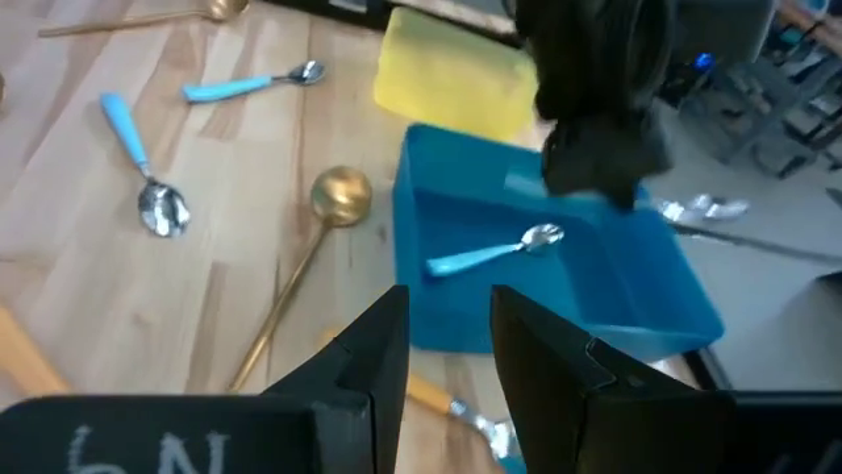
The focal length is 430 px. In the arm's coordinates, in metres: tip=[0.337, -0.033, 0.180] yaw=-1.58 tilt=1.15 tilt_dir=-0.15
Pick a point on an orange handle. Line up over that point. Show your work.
Orange handle: pixel (36, 377)
Going straight down, the gripper lands: below the image
Gap right in the image ≈ -0.163 m
Gap up in the image ≈ 0.034 m
Image right, in the arm's axes = (cos(yaw), sin(yaw)) = (cos(-1.58), sin(-1.58)) = (-0.009, -1.000)
Image up, in the arm's axes = (-sin(yaw), cos(yaw)) = (1.000, -0.009)
Move = gap right × image right + gap up × image up = -0.163 × (-0.009, -1.000) + 0.034 × (1.000, -0.009) = (0.035, 0.163) m
Goal = tip + move = (0.337, -0.033) + (0.035, 0.163) = (0.372, 0.130) m
Distance to move = √(0.035² + 0.163²) = 0.167 m
Already lined up (within 0.02 m)? 0.167 ≥ 0.02, so no
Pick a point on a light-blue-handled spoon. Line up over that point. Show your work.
Light-blue-handled spoon: pixel (308, 73)
Going straight down, the gripper lands: below the image
Gap right in the image ≈ -0.091 m
Gap up in the image ≈ 0.380 m
Image right, in the arm's axes = (cos(yaw), sin(yaw)) = (cos(-1.58), sin(-1.58)) = (-0.009, -1.000)
Image up, in the arm's axes = (-sin(yaw), cos(yaw)) = (1.000, -0.009)
Move = gap right × image right + gap up × image up = -0.091 × (-0.009, -1.000) + 0.380 × (1.000, -0.009) = (0.381, 0.088) m
Goal = tip + move = (0.337, -0.033) + (0.381, 0.088) = (0.718, 0.055) m
Distance to move = √(0.381² + 0.088²) = 0.391 m
Already lined up (within 0.02 m)? 0.391 ≥ 0.02, so no
